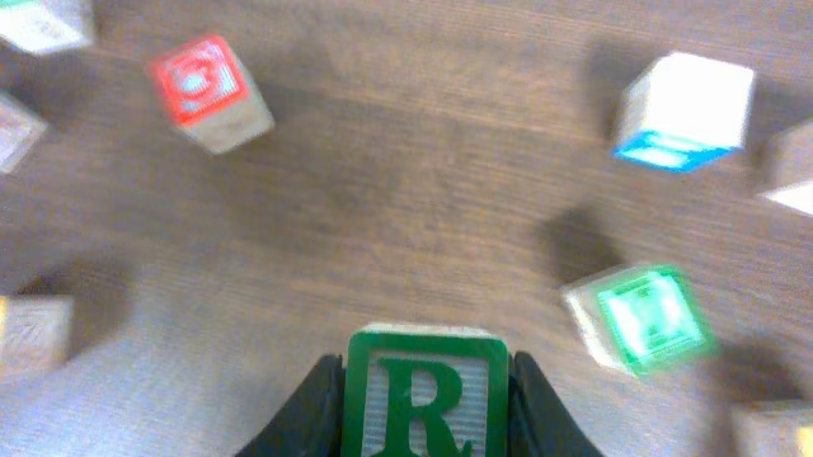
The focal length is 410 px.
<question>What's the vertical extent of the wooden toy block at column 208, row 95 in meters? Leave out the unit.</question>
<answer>0.031</answer>
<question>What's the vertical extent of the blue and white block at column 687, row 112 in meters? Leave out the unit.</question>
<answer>0.032</answer>
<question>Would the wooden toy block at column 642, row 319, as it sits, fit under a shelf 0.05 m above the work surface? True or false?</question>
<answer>True.</answer>
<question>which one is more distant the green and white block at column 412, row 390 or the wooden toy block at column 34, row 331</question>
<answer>wooden toy block</answer>
